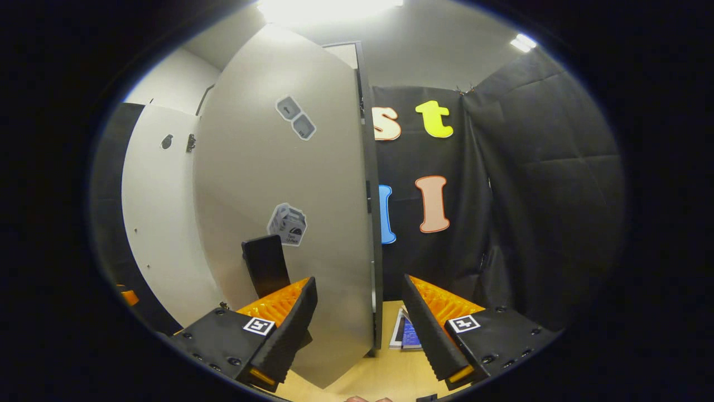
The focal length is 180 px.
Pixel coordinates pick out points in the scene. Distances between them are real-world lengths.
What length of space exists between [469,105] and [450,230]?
81.2cm

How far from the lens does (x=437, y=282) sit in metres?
0.79

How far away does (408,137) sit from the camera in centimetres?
77.2

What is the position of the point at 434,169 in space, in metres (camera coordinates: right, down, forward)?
(0.367, -0.194, 0.777)

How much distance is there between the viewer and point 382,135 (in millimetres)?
760

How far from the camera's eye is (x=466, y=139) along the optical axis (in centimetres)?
77.1

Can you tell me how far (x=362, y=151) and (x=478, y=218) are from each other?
790 millimetres

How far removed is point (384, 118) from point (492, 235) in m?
0.87

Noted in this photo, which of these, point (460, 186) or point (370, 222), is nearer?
point (370, 222)

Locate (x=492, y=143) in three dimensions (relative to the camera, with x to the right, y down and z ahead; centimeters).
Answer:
(64.6, -33.6, 61.4)

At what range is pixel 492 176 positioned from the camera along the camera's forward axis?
0.67 m

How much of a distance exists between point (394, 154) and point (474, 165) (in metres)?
0.44

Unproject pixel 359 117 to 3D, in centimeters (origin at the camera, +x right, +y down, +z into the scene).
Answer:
(0.3, -16.6, 26.3)

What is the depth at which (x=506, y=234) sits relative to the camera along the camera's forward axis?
0.60 meters

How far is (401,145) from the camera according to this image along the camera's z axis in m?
0.77

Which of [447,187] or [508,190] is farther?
[447,187]

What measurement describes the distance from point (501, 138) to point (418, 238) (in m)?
0.68

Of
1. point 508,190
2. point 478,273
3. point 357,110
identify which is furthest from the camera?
point 478,273

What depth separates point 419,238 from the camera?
782 mm

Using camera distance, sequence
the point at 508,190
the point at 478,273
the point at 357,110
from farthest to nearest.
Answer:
the point at 478,273 > the point at 508,190 > the point at 357,110

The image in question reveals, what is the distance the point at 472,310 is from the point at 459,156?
0.91 metres

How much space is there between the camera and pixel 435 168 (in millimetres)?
777
